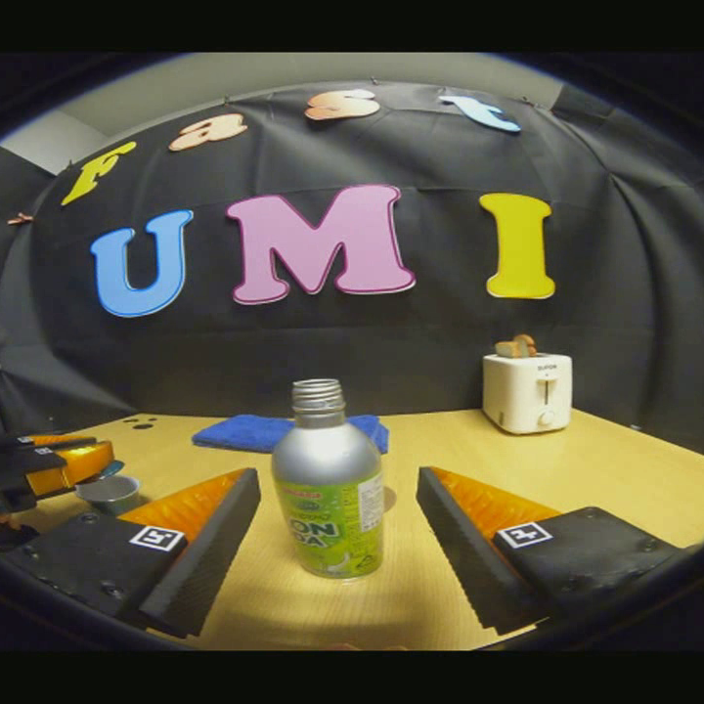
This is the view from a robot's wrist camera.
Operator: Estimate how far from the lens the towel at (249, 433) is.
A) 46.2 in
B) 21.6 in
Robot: B
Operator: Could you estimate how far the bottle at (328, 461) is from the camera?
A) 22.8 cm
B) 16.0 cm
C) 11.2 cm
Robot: B
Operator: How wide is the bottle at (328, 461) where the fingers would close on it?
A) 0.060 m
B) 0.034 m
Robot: A
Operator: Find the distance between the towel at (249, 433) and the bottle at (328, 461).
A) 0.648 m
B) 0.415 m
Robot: B
